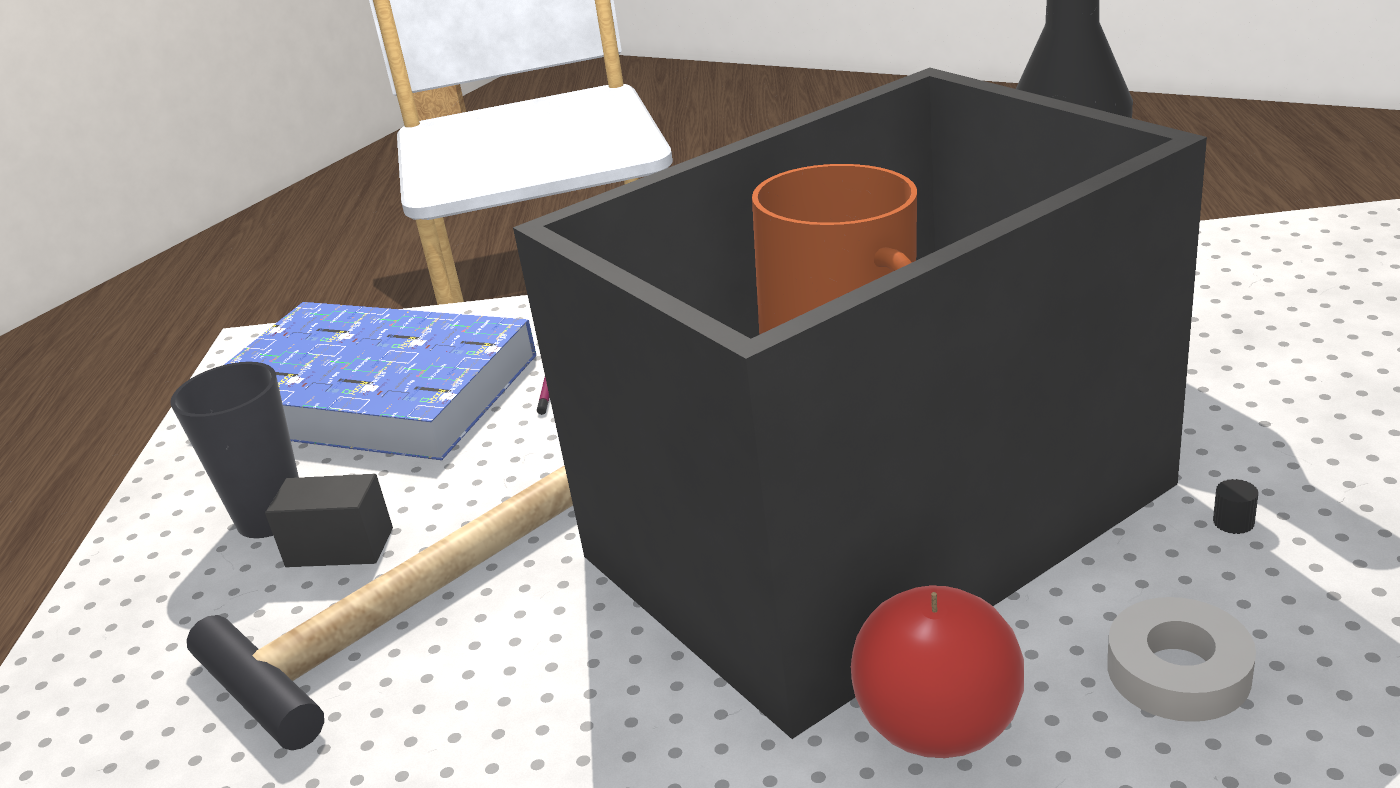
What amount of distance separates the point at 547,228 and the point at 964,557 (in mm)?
277

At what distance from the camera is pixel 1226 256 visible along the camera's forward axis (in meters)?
1.013

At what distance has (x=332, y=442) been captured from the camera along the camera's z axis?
93.6 centimetres

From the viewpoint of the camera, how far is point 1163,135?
0.673m

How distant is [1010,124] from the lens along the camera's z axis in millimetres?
757

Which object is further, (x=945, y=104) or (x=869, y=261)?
(x=945, y=104)

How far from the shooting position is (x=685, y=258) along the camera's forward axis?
73.6cm

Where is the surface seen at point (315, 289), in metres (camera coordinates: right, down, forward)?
(-0.863, -0.235, 2.908)

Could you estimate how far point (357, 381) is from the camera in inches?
37.24

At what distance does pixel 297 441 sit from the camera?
3.106 feet

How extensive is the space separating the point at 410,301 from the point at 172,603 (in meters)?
2.042

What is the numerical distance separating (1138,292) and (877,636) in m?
0.235

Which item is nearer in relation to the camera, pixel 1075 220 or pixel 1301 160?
pixel 1075 220

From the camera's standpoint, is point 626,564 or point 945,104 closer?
point 626,564

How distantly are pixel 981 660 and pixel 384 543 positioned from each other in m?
0.406

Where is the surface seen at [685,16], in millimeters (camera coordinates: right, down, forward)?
(-44, -1150, 3947)

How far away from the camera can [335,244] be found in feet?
10.220
